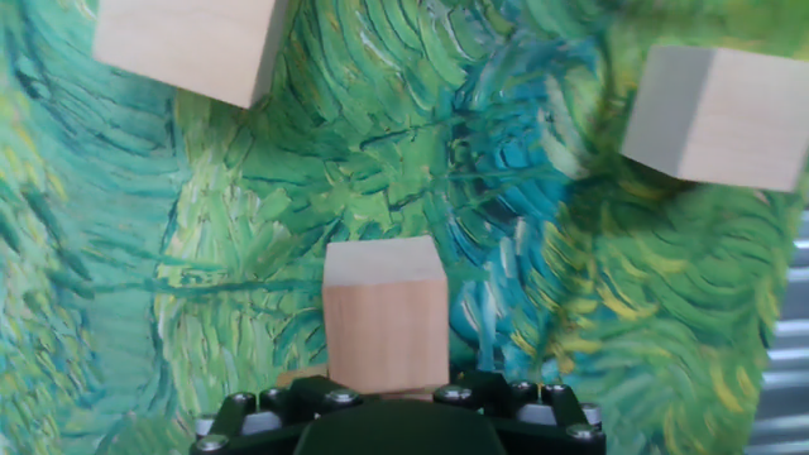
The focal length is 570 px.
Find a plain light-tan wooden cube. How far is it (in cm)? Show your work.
Pixel: (717, 132)
Endpoints: (711, 183), (726, 50)
Apparent size = sqrt((726 - 711)^2 + (183 - 50)^2) = 134 px
True size: about 5.9 cm
Distance = focal length * true size / apparent size = 570 * 5.9 / 134 = 25.1 cm
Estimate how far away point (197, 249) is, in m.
0.303
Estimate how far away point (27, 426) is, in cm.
33.1
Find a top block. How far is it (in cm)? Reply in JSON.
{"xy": [200, 44], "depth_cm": 21.8}
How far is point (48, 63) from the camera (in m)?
0.266
